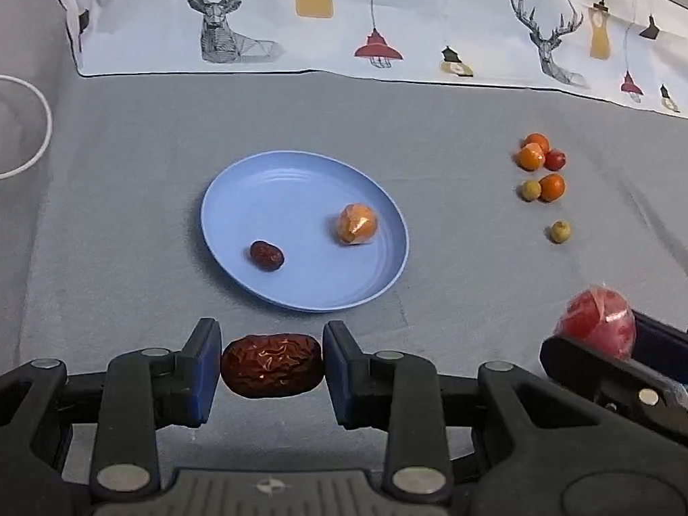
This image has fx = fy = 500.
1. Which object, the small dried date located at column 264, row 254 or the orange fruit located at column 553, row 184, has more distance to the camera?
orange fruit
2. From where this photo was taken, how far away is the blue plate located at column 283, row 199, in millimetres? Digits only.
508
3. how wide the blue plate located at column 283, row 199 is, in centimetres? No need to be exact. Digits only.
20
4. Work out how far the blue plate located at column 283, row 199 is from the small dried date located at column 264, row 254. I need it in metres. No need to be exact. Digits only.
0.08
